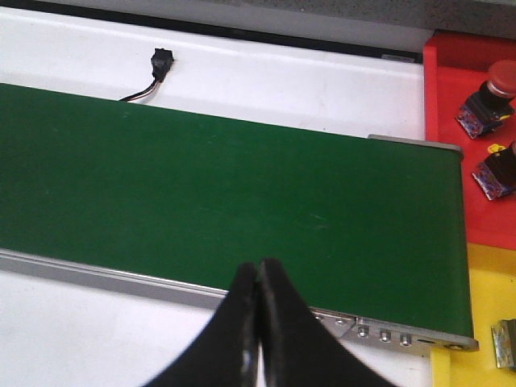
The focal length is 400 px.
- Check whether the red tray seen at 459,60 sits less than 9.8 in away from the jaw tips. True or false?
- False.
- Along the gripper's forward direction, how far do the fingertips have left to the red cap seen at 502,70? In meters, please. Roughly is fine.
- The axial distance from the jaws to the red cap seen at 502,70 is 0.28 m.
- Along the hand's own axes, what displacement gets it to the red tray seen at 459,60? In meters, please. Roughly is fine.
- In the tool frame, the offset from the fingertips to the red tray seen at 459,60 is 0.23 m right, 0.04 m up and 0.38 m forward.
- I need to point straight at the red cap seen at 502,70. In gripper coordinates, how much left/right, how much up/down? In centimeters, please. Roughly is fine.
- Aligning the claw with the red cap seen at 502,70 in the gripper's frame takes 22 cm right and 4 cm up.
